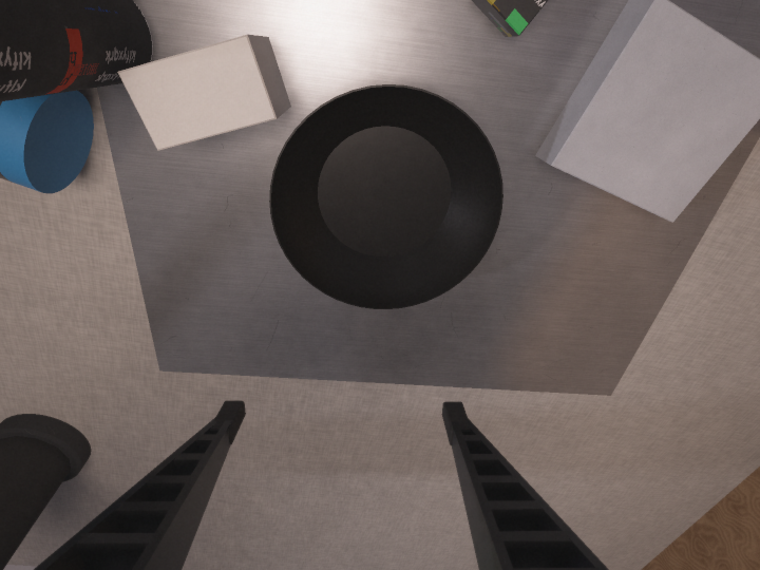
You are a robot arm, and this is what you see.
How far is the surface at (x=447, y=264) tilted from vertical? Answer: 38 degrees.
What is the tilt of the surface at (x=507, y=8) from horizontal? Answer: 1 degree.
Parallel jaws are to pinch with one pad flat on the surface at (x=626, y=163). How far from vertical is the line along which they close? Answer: 0 degrees.
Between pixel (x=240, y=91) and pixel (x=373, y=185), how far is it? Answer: 11cm.
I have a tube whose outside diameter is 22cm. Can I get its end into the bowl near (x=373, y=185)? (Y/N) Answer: N.
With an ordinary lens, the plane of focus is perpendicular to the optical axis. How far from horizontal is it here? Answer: 31 degrees.
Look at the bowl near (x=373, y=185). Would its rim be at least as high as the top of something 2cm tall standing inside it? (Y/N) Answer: Y.
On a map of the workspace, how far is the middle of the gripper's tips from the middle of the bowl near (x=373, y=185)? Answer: 5cm.
